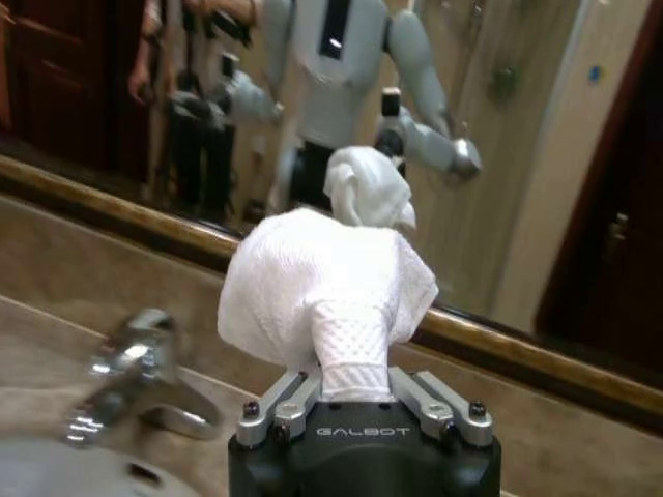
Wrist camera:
**Question:** How do the surface at <222, 415> and the surface at <371, 320> compare, which is closer to the camera?
(A) the surface at <371, 320> (B) the surface at <222, 415>
**Answer:** (A)

**Question:** Checking: how far is the surface at <376, 351> from my camera right now?
(A) 25.0 cm (B) 15.4 cm
**Answer:** (B)

**Question:** How long would a straight line from the surface at <376, 351> to the surface at <371, 320> be, in cm?
**Answer:** 1.3 cm.

